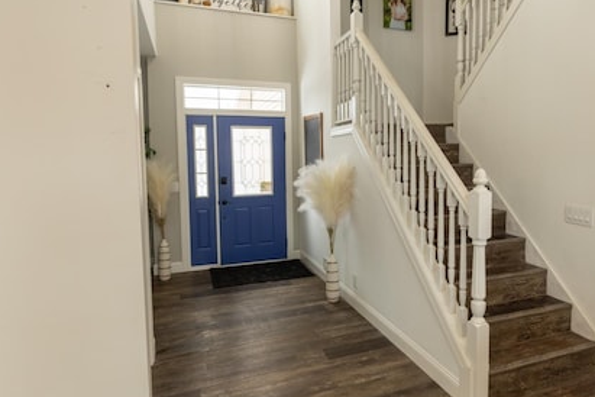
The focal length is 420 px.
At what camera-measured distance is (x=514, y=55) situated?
311cm

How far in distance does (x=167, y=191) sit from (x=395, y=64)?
3.33 metres

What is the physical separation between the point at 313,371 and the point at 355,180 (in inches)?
69.0

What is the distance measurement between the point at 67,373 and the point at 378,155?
2.55 metres

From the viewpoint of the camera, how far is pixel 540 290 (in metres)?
2.97

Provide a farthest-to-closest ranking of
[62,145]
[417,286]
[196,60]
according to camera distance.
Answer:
1. [196,60]
2. [417,286]
3. [62,145]

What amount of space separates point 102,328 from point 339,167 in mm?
2612

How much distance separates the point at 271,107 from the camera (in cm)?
585

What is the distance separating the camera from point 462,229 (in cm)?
243

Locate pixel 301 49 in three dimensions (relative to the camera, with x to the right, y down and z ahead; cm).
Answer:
(8, -200, 561)

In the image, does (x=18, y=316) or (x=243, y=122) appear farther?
(x=243, y=122)

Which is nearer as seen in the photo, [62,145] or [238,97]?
[62,145]

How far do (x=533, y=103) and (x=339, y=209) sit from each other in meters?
1.98

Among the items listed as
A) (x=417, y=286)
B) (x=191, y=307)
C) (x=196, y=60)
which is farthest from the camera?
(x=196, y=60)

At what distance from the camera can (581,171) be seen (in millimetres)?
2624

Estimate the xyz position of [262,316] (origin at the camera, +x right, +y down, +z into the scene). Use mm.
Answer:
(-296, 1095, 4031)

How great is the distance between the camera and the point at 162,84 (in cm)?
547

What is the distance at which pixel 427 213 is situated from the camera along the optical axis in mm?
3015

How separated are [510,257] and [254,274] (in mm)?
3202

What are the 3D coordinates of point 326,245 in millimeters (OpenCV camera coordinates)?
(359, 538, 4858)

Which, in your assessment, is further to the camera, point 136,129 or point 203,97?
point 203,97

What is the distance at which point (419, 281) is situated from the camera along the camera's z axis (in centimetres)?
288

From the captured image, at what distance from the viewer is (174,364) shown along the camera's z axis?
325 centimetres
